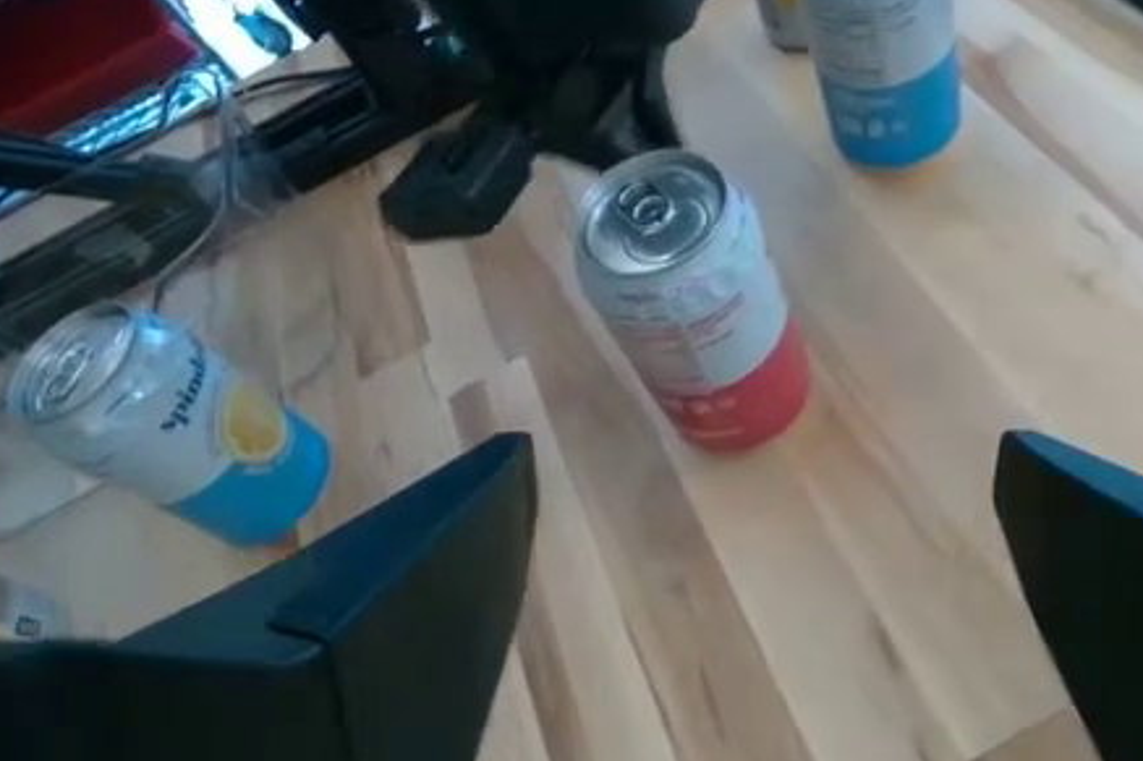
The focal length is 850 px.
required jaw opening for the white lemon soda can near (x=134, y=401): 6.3 centimetres
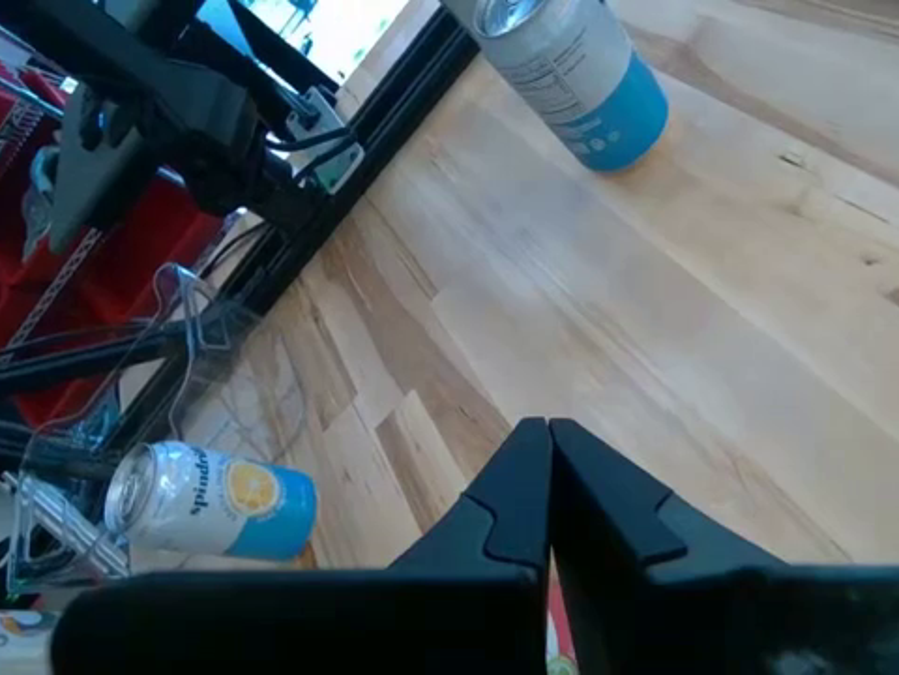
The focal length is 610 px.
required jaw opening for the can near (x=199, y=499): 6.2 centimetres
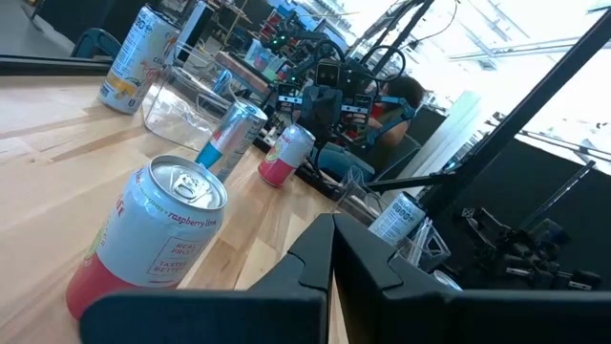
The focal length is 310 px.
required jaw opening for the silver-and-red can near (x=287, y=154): 6.1 centimetres
